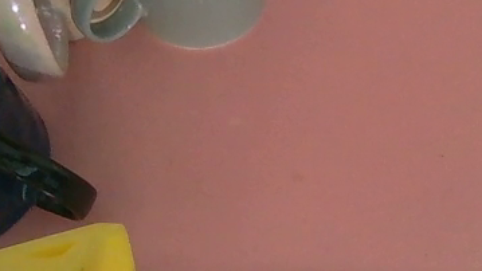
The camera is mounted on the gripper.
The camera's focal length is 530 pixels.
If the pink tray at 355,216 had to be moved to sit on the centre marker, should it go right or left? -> left
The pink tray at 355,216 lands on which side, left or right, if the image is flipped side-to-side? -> left
